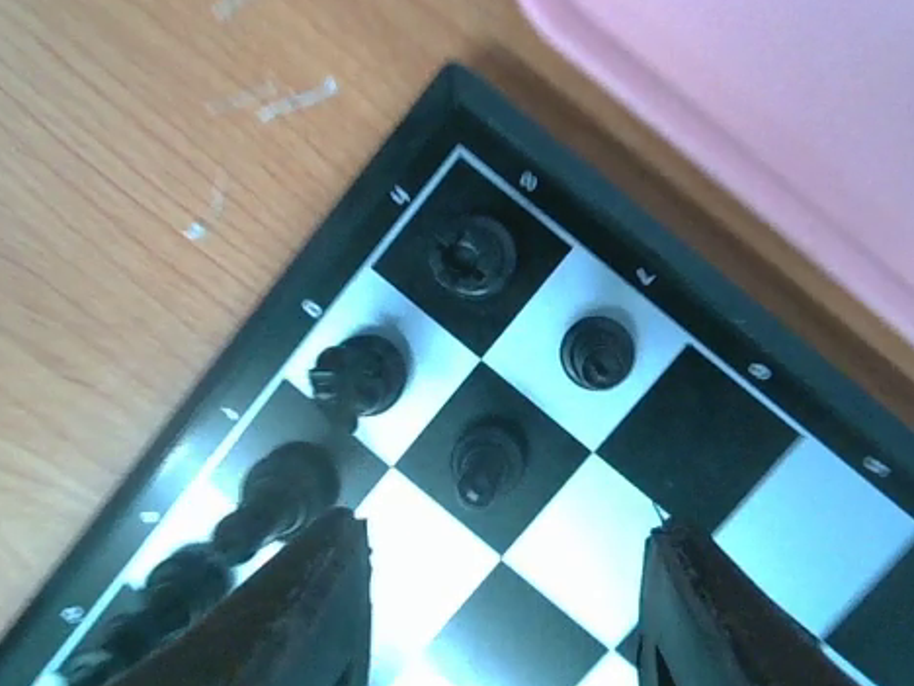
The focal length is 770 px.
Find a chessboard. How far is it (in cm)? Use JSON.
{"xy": [723, 427], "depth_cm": 16.3}
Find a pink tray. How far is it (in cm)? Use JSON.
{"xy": [866, 12], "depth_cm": 16.8}
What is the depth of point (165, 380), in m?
0.19
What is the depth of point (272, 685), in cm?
6.5
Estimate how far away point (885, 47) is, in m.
0.17
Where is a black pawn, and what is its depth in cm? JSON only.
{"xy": [596, 348], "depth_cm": 16.0}
